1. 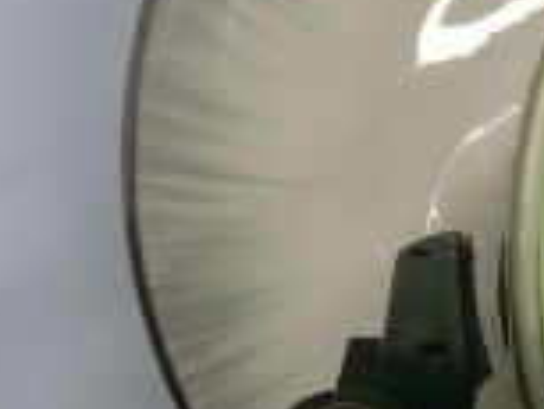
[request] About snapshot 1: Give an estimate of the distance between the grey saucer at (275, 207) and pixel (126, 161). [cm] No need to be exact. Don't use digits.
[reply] three centimetres
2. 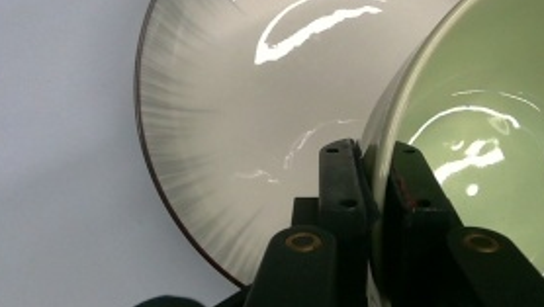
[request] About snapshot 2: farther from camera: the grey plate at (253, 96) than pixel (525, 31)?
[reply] yes
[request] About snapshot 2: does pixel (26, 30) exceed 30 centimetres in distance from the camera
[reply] no
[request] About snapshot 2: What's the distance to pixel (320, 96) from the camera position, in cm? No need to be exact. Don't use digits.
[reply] nineteen centimetres
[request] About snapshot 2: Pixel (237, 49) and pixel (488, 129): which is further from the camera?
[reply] pixel (237, 49)
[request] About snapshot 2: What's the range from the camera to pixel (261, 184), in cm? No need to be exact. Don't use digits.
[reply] eighteen centimetres
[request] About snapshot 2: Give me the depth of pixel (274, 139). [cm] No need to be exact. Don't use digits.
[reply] eighteen centimetres
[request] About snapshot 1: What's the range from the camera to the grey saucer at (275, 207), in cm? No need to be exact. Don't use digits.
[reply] fourteen centimetres
